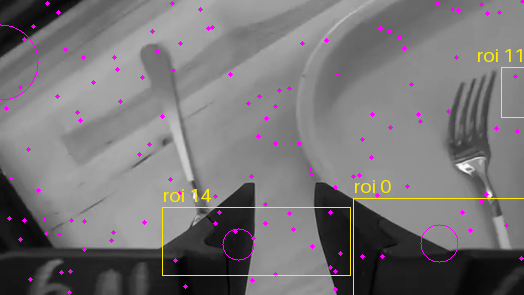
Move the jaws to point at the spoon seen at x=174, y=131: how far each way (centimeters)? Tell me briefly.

Go 7 cm left and 0 cm up.

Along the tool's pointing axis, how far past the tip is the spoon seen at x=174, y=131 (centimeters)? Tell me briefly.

8 cm from the fingertips.

